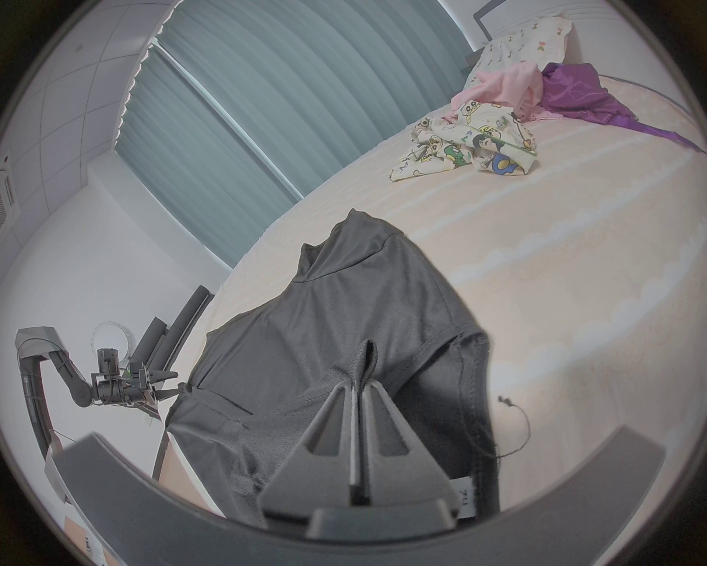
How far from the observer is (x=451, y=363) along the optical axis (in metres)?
0.094

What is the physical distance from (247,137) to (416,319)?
188.9cm

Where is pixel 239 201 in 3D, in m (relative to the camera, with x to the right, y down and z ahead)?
(-1.141, -0.822, 1.664)

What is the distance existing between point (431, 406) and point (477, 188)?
0.220m

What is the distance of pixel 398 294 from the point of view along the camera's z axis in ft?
0.490

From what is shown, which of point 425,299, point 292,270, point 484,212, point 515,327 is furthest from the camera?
point 292,270

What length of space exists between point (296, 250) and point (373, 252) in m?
0.286

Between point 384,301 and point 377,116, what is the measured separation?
154.6 cm

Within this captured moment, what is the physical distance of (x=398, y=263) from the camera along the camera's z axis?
0.172 m

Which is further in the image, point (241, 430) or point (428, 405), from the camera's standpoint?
point (241, 430)

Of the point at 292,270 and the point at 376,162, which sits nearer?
the point at 292,270

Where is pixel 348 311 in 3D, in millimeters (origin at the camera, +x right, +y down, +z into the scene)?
(-4, 26, 173)

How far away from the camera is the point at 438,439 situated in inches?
2.72

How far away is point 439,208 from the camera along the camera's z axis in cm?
20.1

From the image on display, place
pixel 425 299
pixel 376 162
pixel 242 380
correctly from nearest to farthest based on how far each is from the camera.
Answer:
pixel 425 299, pixel 242 380, pixel 376 162

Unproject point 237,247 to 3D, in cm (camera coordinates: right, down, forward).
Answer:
(-141.9, -43.1, 212.2)

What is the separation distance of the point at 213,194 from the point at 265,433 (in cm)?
226.2

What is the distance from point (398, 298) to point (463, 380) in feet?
0.250

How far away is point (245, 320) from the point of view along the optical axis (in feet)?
1.097

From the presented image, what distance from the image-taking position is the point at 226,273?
228.0 centimetres

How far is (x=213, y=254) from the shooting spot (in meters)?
2.162

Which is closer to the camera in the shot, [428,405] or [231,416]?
[428,405]

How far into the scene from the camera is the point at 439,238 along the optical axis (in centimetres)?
17.0
